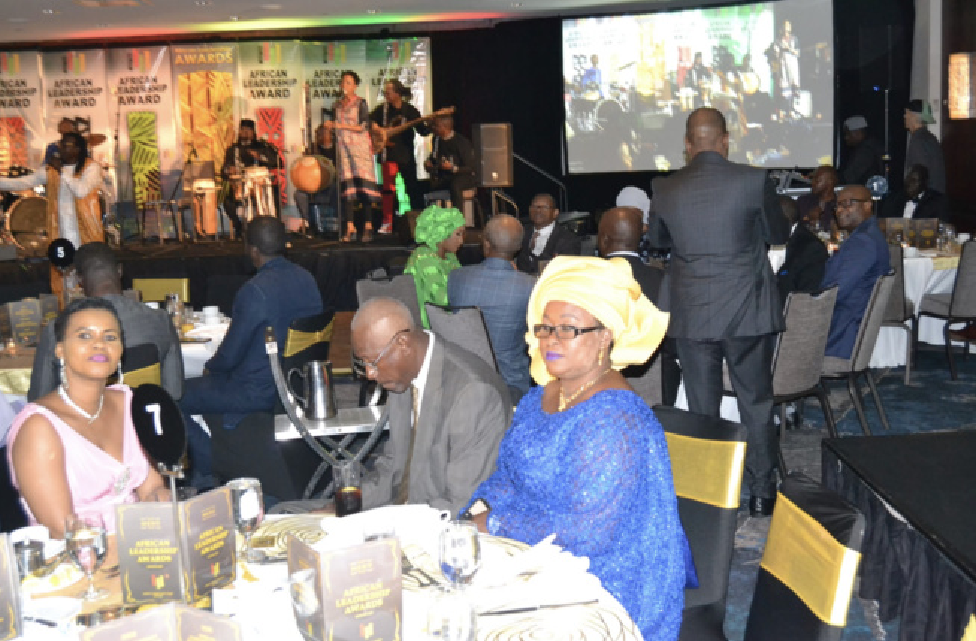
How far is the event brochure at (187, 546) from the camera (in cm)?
210.2
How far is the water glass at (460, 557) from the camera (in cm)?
205.7
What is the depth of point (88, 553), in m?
2.23
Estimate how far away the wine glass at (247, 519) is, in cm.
242.2
